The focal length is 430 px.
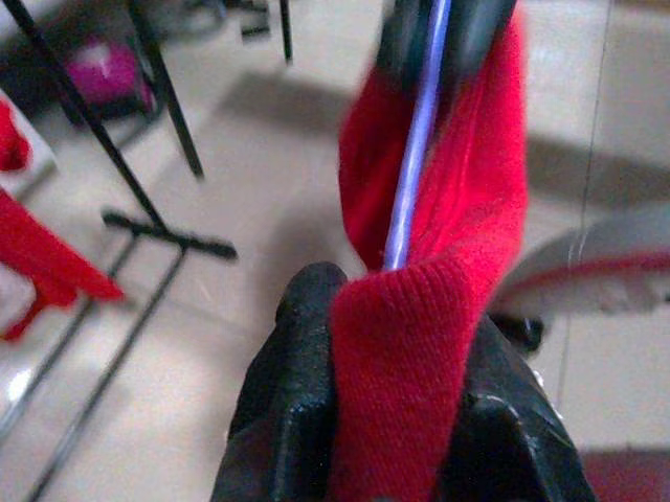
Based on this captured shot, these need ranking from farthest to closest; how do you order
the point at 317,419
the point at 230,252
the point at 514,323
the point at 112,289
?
the point at 230,252 > the point at 112,289 > the point at 514,323 > the point at 317,419

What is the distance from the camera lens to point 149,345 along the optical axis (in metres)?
0.921

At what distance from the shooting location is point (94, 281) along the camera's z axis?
2.434 feet

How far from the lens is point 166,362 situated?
90.3 cm

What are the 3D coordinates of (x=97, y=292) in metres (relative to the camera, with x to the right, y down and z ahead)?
(-0.427, 0.068, 0.754)

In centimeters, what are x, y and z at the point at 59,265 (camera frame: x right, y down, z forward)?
(-45.6, 1.8, 69.2)

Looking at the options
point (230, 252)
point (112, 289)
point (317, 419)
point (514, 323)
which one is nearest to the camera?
point (317, 419)

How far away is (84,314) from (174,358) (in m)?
0.253

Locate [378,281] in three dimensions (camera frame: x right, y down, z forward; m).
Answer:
(0.005, 0.004, 0.055)

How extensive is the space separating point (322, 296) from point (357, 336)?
0.063ft

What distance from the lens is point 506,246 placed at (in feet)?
0.246

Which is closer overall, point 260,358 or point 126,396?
point 260,358

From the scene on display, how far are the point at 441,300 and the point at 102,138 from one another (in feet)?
2.911

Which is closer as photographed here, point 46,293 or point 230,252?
point 46,293

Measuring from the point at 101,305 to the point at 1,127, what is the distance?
586mm

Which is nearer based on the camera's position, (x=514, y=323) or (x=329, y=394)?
(x=329, y=394)

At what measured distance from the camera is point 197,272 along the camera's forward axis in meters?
1.005

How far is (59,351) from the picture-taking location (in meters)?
0.924

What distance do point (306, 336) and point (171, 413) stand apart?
2.951ft

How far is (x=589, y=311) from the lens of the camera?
0.476 metres

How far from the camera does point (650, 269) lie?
38.1 centimetres

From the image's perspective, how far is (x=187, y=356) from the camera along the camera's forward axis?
2.978 ft

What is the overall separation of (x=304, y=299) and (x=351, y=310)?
0.018 m
